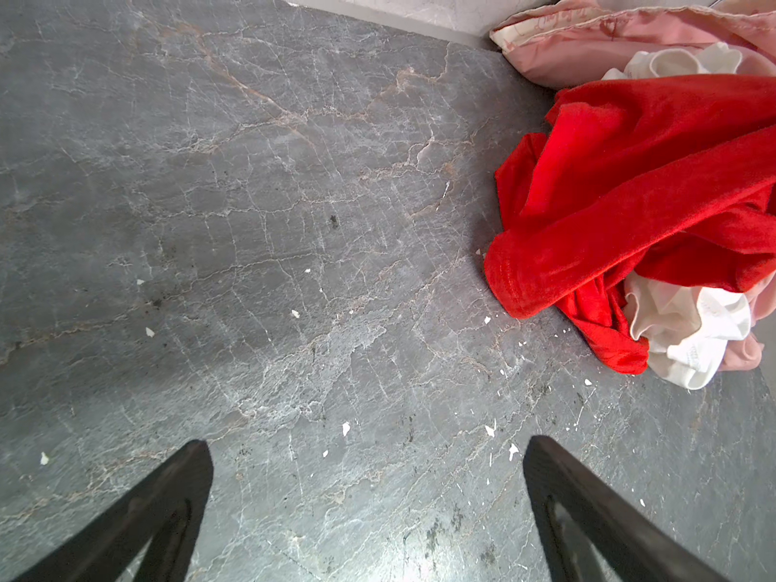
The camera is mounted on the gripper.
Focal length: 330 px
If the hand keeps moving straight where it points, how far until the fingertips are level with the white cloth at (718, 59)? 0.241 metres from the fingertips.
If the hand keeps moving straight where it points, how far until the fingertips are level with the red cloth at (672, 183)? 0.129 metres from the fingertips.
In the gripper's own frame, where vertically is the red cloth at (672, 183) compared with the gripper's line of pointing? Just 0.048 metres up.
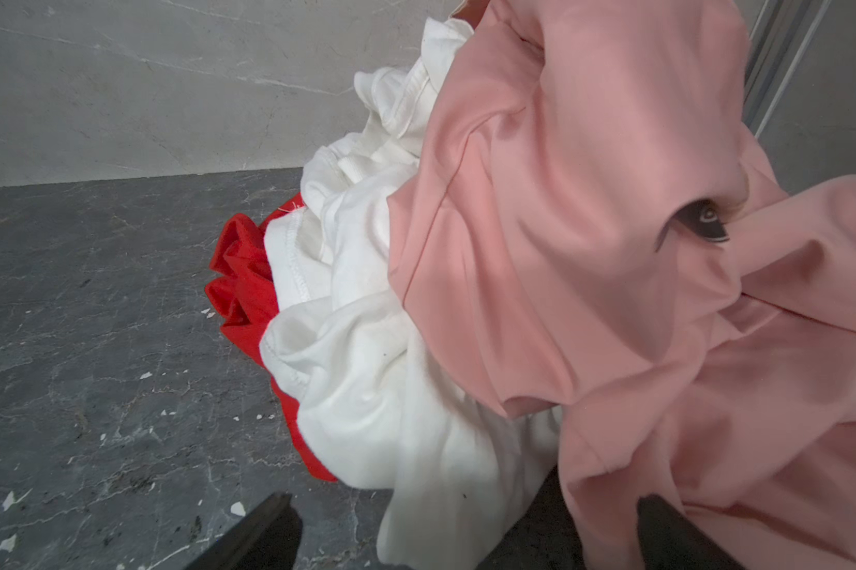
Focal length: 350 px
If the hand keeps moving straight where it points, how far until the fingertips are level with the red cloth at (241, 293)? 0.119 metres from the fingertips.
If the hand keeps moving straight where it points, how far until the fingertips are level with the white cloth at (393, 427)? 0.039 metres from the fingertips.
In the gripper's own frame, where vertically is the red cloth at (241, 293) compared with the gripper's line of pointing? Just 0.006 metres up.
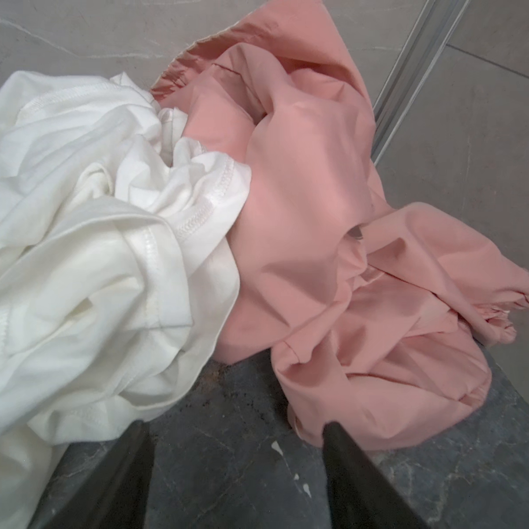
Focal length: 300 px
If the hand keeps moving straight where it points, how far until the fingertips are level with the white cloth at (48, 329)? 0.037 metres from the fingertips.
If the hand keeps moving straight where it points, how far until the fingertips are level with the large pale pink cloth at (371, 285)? 0.141 metres from the fingertips.
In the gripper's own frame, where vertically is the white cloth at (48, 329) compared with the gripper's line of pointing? Just 0.010 metres up.
